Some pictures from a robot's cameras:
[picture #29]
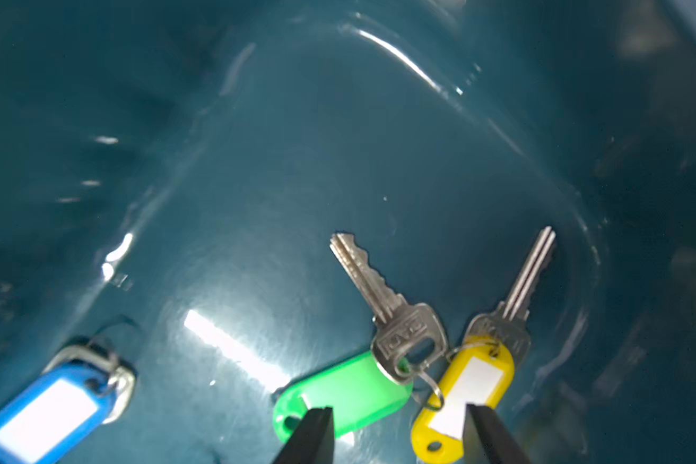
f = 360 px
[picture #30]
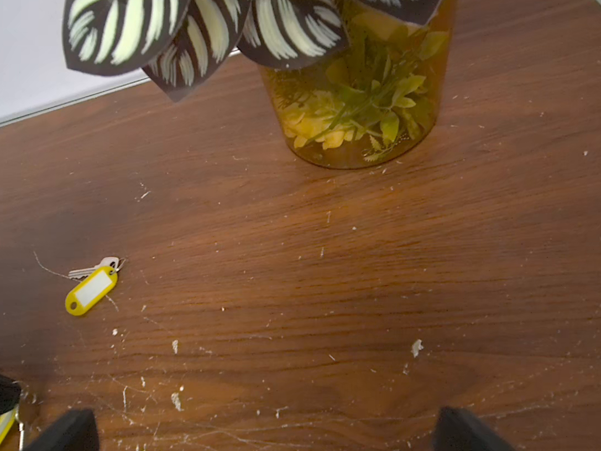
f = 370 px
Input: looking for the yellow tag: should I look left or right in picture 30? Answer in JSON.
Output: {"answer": "left"}
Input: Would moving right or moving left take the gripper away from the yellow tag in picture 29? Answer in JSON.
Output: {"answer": "left"}
